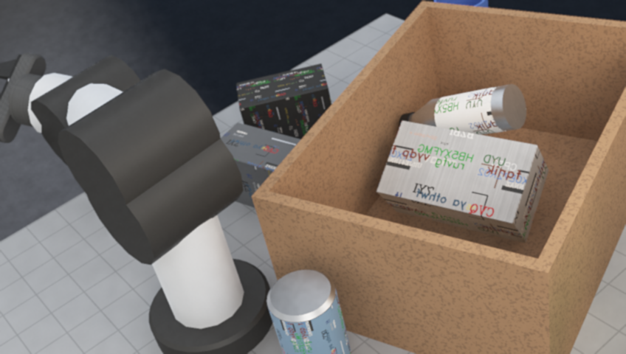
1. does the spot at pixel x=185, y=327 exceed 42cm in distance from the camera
Yep
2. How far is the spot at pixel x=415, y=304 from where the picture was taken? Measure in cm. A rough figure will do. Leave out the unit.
81
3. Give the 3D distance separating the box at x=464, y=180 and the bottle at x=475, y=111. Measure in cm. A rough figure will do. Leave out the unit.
8
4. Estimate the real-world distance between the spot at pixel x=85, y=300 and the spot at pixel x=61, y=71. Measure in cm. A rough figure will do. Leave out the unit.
237
